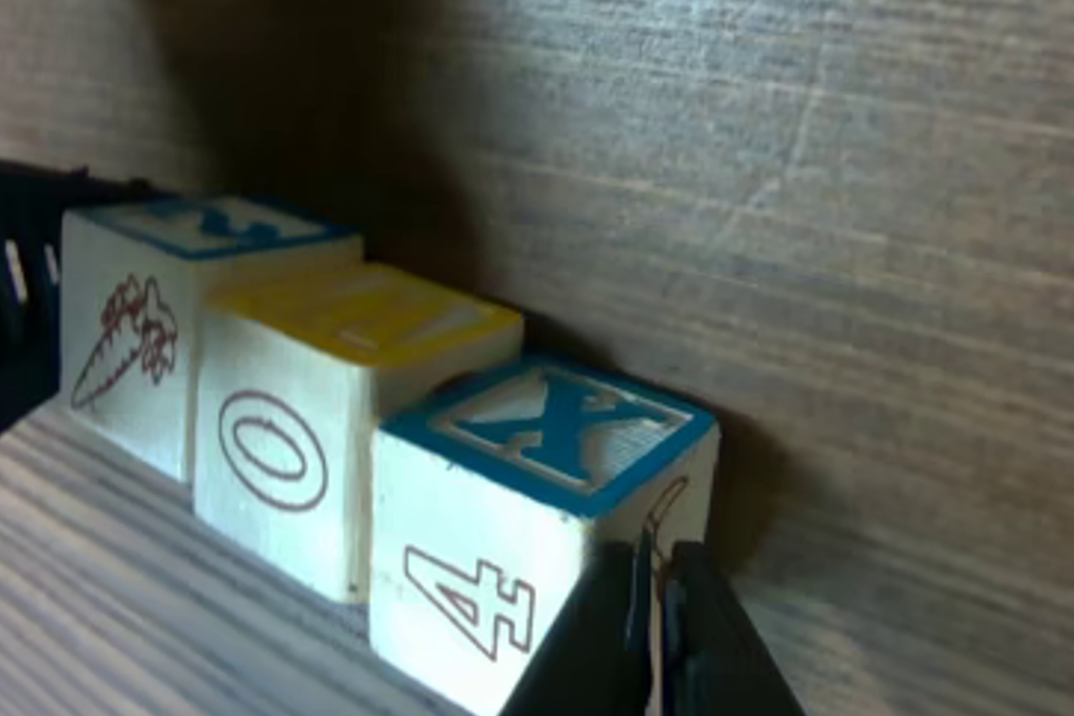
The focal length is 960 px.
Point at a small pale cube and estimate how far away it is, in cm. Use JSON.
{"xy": [161, 250], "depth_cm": 11.8}
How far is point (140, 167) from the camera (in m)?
0.166
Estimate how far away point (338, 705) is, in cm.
16.1
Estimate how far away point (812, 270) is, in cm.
11.1
